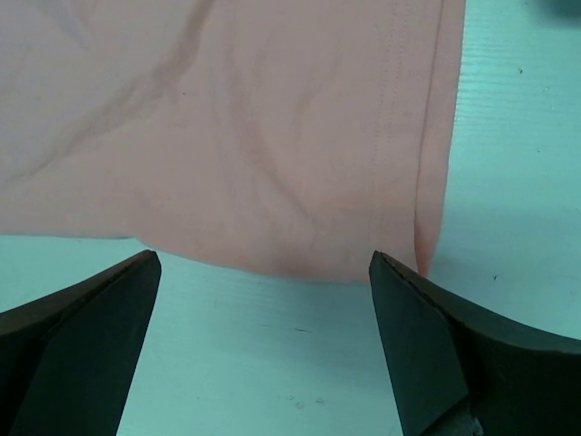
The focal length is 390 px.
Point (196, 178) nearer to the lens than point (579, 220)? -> no
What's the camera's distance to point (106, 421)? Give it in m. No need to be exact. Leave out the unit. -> 0.11
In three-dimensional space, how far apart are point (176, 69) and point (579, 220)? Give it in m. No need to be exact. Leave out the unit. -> 0.25
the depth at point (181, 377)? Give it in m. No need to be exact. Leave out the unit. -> 0.29
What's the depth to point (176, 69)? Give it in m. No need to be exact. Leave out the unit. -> 0.25
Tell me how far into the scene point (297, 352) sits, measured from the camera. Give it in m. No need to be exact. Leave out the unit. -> 0.26
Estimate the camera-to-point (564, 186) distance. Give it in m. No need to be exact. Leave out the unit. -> 0.21
